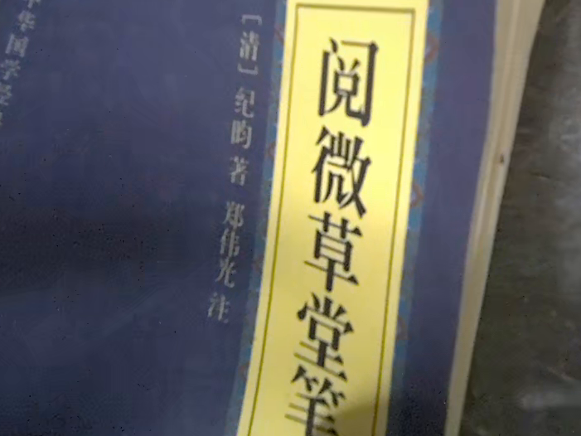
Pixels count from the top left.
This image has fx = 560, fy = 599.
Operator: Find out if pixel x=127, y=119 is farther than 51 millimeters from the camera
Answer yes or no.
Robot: Yes.
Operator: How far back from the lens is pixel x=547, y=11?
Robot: 85 millimeters.
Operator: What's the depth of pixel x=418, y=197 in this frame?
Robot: 84 millimeters.
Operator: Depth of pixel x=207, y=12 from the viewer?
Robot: 110 millimeters.
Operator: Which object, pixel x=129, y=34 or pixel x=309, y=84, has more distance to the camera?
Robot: Pixel x=129, y=34.
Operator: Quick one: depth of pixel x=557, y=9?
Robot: 84 millimeters.
